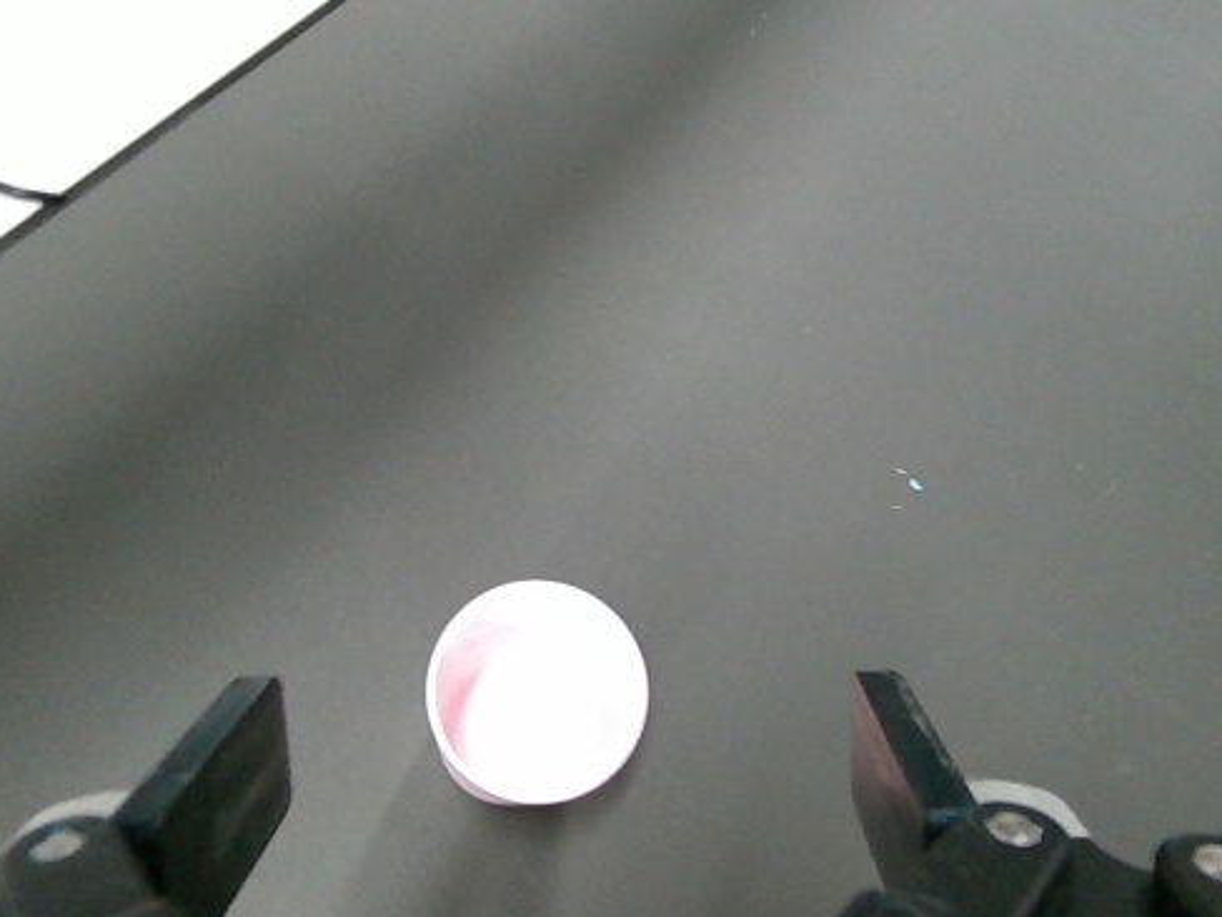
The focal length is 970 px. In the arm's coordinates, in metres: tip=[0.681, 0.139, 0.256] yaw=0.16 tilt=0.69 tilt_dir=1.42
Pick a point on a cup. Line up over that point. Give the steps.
Cup: pixel (534, 675)
Where the gripper would land: (458, 878)
Gap right in the image ≈ 0.023 m
Gap up in the image ≈ 0.071 m
Image right, in the arm's axes = (cos(yaw), sin(yaw)) = (cos(0.16), sin(0.16)) = (0.987, 0.159)
Image up, in the arm's axes = (-sin(yaw), cos(yaw)) = (-0.159, 0.987)
Move = gap right × image right + gap up × image up = 0.023 × (0.987, 0.159) + 0.071 × (-0.159, 0.987) = (0.011, 0.074) m
Goal = tip + move = (0.681, 0.139) + (0.011, 0.074) = (0.692, 0.213) m
Length of the move = √(0.011² + 0.074²) = 0.075 m
Lined up already (within 0.02 m)? 0.075 ≥ 0.02, so no
